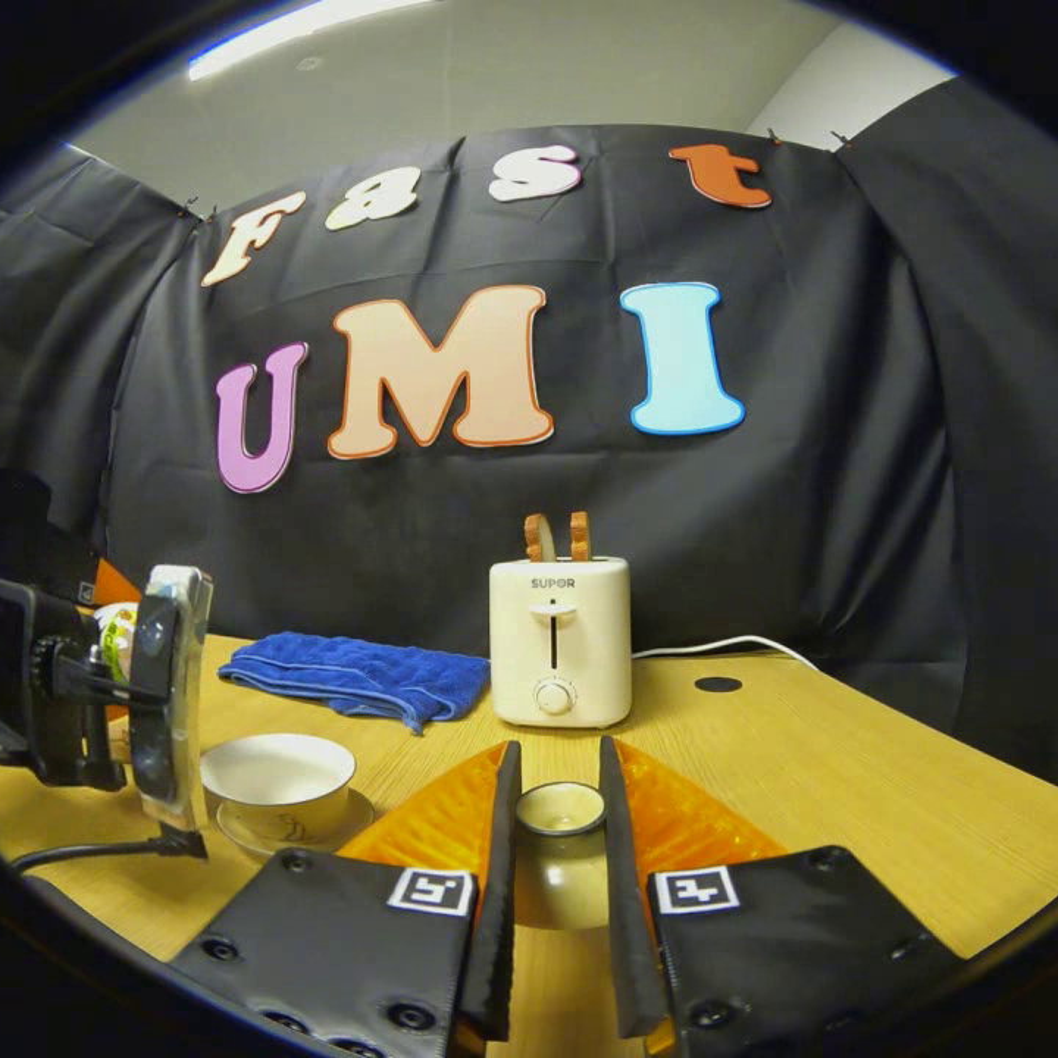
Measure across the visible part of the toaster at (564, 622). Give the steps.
Real span ≈ 13.3 cm
Opposite edges: (488, 625), (630, 620)
Apparent span = √((630 - 488)² + (625 - 620)²) = 142 px
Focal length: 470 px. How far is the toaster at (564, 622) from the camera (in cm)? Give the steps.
Depth = focal length × real span / apparent span = 470 × 13.3 / 142 = 44.0 cm
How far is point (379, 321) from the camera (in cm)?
74.9
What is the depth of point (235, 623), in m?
0.830
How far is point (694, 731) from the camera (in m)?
0.396
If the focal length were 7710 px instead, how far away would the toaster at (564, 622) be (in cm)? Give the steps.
Depth = focal length × real span / apparent span = 7710 × 13.3 / 142 = 722.1 cm
